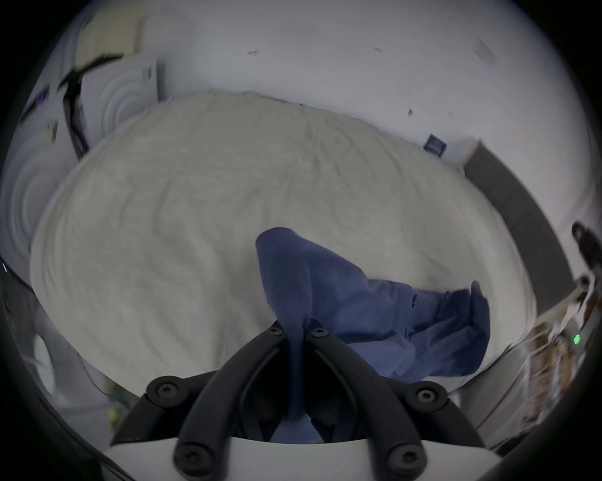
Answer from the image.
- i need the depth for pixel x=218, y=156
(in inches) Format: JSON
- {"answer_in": 12.6}
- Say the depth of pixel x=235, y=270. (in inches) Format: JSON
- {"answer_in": 8.0}
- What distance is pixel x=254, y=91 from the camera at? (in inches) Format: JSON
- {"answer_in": 30.3}
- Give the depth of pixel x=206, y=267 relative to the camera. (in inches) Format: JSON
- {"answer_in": 7.8}
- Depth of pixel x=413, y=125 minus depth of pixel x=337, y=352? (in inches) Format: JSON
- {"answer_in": 29.6}
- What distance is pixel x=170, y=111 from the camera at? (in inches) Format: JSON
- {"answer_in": 18.8}
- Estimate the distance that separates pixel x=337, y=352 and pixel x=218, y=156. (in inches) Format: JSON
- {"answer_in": 15.3}
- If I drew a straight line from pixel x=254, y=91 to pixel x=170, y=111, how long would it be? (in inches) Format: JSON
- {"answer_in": 20.3}
